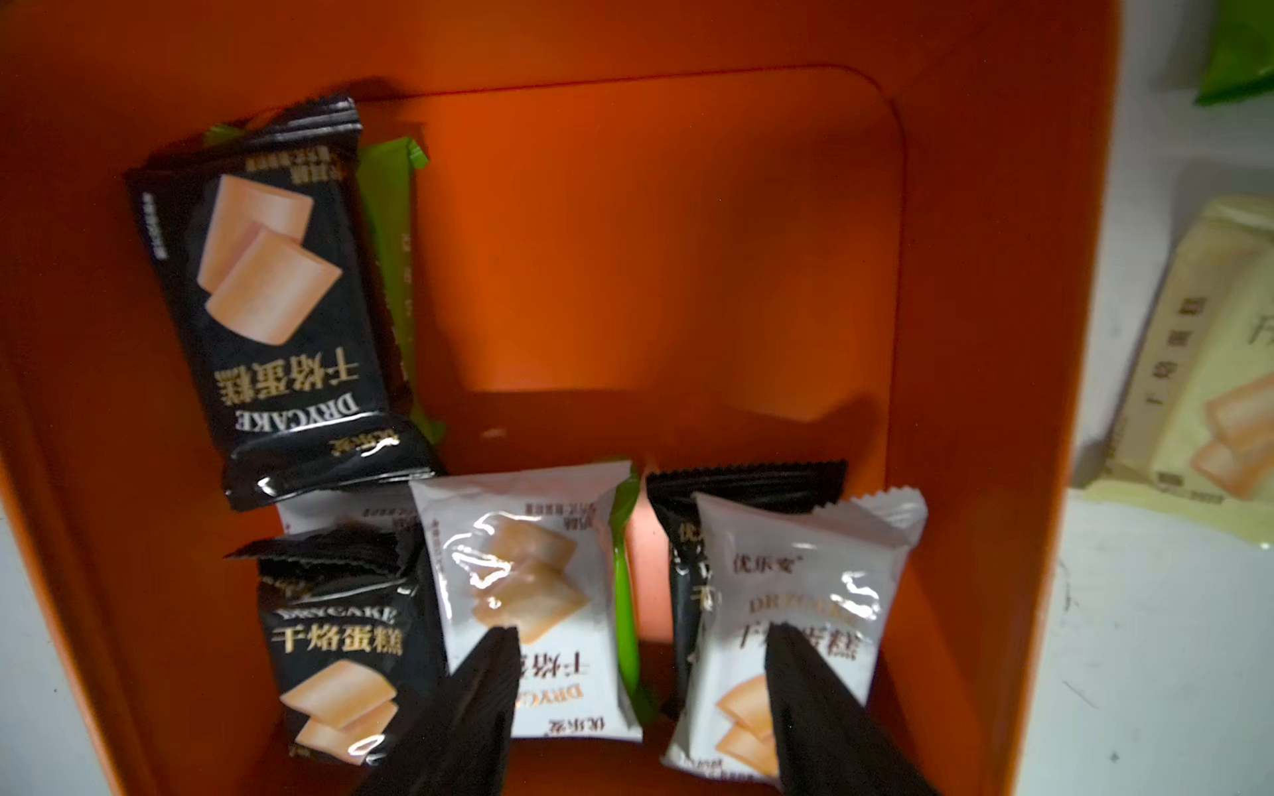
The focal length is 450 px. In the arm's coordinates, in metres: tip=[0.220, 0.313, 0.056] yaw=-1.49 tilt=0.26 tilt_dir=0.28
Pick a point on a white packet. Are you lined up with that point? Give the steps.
White packet: pixel (515, 529)
Spot straight below the gripper: (647, 539)
Gap right in the picture ≈ -0.031 m
Gap up in the picture ≈ 0.019 m
Picture right, in the arm's axes = (cos(yaw), sin(yaw)) = (cos(-1.49), sin(-1.49)) = (0.081, -0.997)
Picture up, in the arm's axes = (-sin(yaw), cos(yaw)) = (0.997, 0.081)
Move = gap right × picture right + gap up × picture up = -0.031 × (0.081, -0.997) + 0.019 × (0.997, 0.081) = (0.016, 0.032) m
Goal = tip + move = (0.220, 0.313) + (0.016, 0.032) = (0.236, 0.345) m
Length of the move = √(0.016² + 0.032²) = 0.036 m
Lined up (within 0.02 m)? 0.036 ≥ 0.02, so no
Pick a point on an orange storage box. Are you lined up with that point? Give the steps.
Orange storage box: pixel (758, 213)
Spot straight below the gripper: (647, 539)
Gap right in the picture ≈ 0.028 m
Gap up in the picture ≈ 0.089 m
Picture right, in the arm's axes = (cos(yaw), sin(yaw)) = (cos(-1.49), sin(-1.49)) = (0.081, -0.997)
Picture up, in the arm's axes = (-sin(yaw), cos(yaw)) = (0.997, 0.081)
Move = gap right × picture right + gap up × picture up = 0.028 × (0.081, -0.997) + 0.089 × (0.997, 0.081) = (0.091, -0.021) m
Goal = tip + move = (0.220, 0.313) + (0.091, -0.021) = (0.311, 0.292) m
Length of the move = √(0.091² + (-0.021)²) = 0.093 m
Lined up (within 0.02 m)? 0.093 ≥ 0.02, so no
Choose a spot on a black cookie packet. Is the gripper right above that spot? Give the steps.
Black cookie packet: pixel (347, 603)
Spot straight below the gripper: (647, 539)
Gap right in the picture ≈ -0.072 m
Gap up in the picture ≈ -0.001 m
Picture right, in the arm's axes = (cos(yaw), sin(yaw)) = (cos(-1.49), sin(-1.49)) = (0.081, -0.997)
Picture up, in the arm's axes = (-sin(yaw), cos(yaw)) = (0.997, 0.081)
Move = gap right × picture right + gap up × picture up = -0.072 × (0.081, -0.997) + (-0.001) × (0.997, 0.081) = (-0.007, 0.072) m
Goal = tip + move = (0.220, 0.313) + (-0.007, 0.072) = (0.213, 0.385) m
Length of the move = √((-0.007)² + 0.072²) = 0.072 m
Lined up (within 0.02 m)? 0.072 ≥ 0.02, so no
